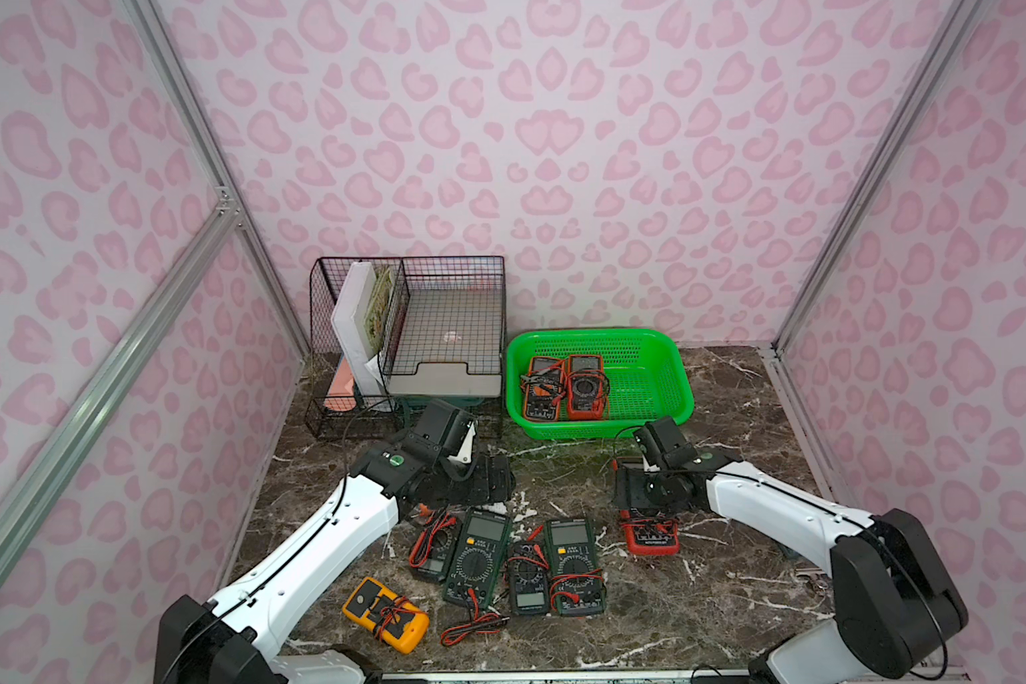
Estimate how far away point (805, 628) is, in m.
0.821
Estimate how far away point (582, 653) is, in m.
0.798
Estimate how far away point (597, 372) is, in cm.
110.7
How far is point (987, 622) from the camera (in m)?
0.750
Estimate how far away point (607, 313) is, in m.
1.205
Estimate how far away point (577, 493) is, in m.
0.983
